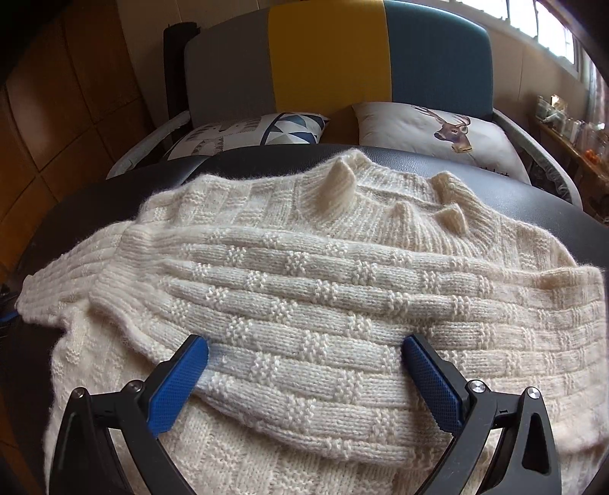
Q1. Find the real distance, not the image one, between the triangle-pattern cushion at [259, 131] and the surface at [177, 257]. Report lengths in inches.
A1. About 20.2 inches

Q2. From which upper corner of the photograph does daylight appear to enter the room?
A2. The upper right corner

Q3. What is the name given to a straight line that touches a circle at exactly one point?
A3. A tangent

Q4. Using depth, how far is the cream knitted sweater at [324, 305] from the deer cushion at [438, 133] in inches?
A4. About 22.7 inches

Q5. Please determine how far apart the surface at [209, 247] and the surface at [421, 99] are. Report lengths in inches.
A5. About 30.5 inches

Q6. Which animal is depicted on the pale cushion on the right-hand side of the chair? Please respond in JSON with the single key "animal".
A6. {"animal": "deer"}

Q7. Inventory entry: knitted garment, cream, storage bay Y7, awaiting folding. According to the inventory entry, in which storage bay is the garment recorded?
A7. The garment is recorded in storage bay Y7.

Q8. distance from camera to the triangle-pattern cushion at [259, 131] in inches?
A8. About 20.9 inches

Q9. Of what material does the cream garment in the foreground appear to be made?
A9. Knitted yarn, possibly wool

